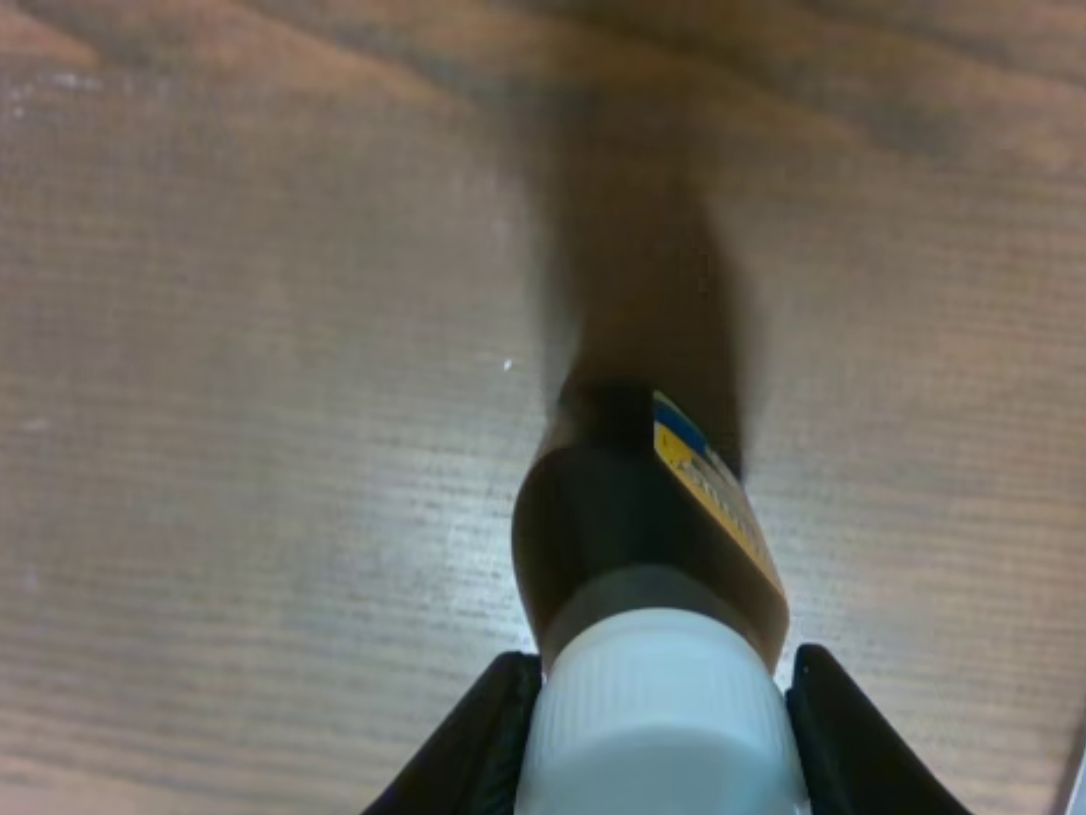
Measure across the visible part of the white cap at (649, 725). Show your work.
True size ≈ 2.6 cm
Opposite edges: (533, 725), (788, 725)
Apparent size = 788 - 533 = 255 px
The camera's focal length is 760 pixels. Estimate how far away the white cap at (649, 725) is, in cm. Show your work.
Depth = focal length × true size / apparent size = 760 × 2.6 / 255 = 7.7 cm
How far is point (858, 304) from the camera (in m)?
0.171
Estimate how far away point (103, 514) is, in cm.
18.1
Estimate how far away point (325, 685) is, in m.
0.194
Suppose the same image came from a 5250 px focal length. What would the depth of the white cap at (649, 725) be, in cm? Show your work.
Depth = focal length × true size / apparent size = 5250 × 2.6 / 255 = 53.5 cm
